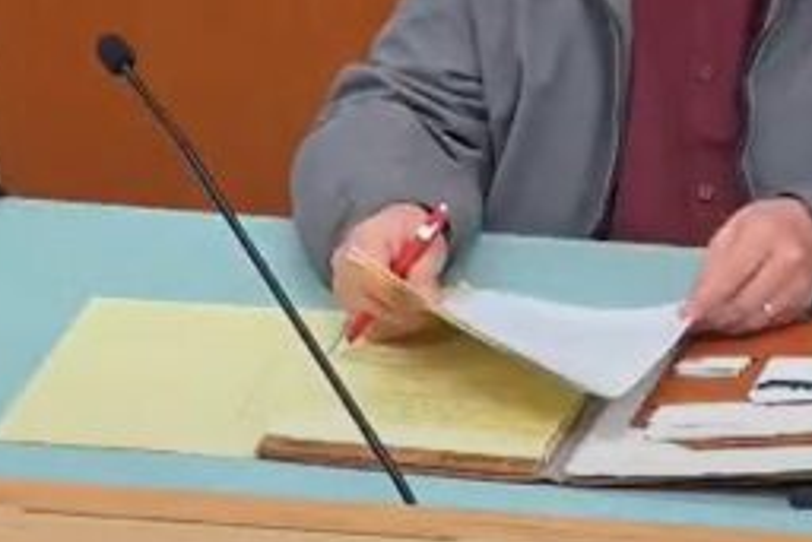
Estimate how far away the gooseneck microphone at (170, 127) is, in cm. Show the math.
Edges: (104, 34), (416, 506)
Physical size parallel to the image plane ≈ 34.9 cm
Size in the image = √((416 − 104)² + (506 − 34)²) = 566 px
Focal length ≈ 6910 px
Distance from the camera = focal length × physical size / size in the image = 6910 × 34.9 / 566 = 426.1 cm
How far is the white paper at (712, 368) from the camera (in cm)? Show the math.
Edges: (674, 367), (751, 365)
Physical size parallel to the image plane ≈ 4.9 cm
Size in the image = √((751 − 674)² + (367 − 365)²) = 77 px
Distance from the camera = focal length × physical size / size in the image = 6910 × 4.9 / 77 = 439.7 cm
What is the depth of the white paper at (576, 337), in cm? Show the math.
Edges: (432, 309), (684, 332)
Physical size parallel to the image plane ≈ 15.9 cm
Size in the image = √((684 − 432)² + (332 − 309)²) = 253 px
Distance from the camera = focal length × physical size / size in the image = 6910 × 15.9 / 253 = 434.3 cm
